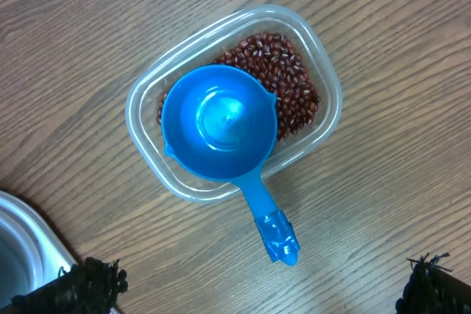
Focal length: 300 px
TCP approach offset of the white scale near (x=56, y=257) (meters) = 0.164
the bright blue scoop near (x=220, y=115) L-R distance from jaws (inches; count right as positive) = -1.6
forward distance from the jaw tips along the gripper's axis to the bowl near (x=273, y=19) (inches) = 6.8
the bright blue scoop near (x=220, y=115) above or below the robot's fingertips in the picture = above
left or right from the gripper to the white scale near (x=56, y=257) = left
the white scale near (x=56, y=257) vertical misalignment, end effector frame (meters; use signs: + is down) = 0.139
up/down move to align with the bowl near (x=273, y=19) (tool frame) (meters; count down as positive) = -0.078
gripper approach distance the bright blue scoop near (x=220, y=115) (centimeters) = 19.0
